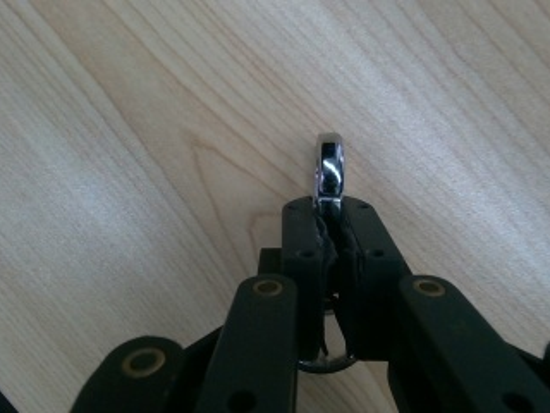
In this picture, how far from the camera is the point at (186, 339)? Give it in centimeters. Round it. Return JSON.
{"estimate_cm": 12}
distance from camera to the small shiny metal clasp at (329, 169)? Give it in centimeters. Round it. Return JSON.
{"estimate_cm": 8}
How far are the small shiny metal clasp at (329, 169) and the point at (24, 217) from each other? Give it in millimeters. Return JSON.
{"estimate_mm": 99}
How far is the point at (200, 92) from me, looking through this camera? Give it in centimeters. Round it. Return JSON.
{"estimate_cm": 11}
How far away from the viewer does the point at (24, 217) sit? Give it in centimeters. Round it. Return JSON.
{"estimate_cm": 12}
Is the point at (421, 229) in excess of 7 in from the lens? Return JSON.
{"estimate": false}
